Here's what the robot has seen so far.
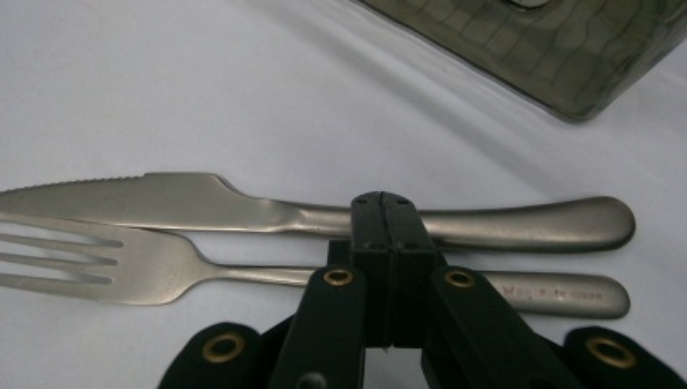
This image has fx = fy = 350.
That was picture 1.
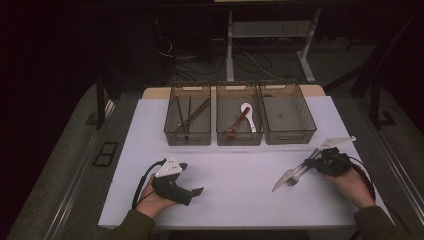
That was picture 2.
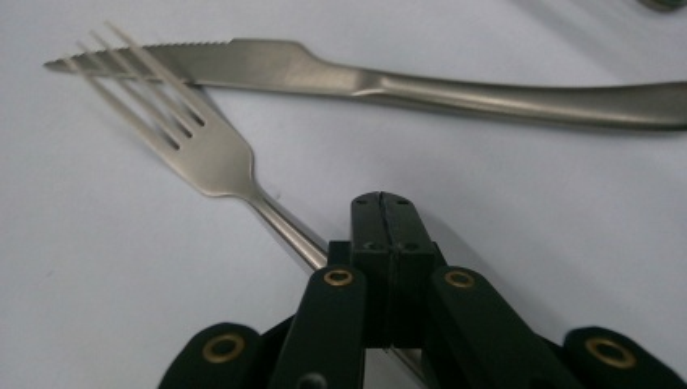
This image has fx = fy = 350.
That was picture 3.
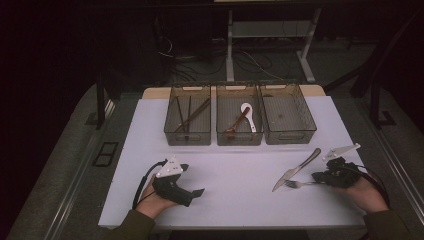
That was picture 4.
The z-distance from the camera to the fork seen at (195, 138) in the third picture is 122 mm.
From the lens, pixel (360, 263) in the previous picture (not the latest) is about 73 mm away.
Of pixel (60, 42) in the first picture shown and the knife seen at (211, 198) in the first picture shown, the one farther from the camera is pixel (60, 42) in the first picture shown.
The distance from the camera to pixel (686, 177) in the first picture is 119 mm.
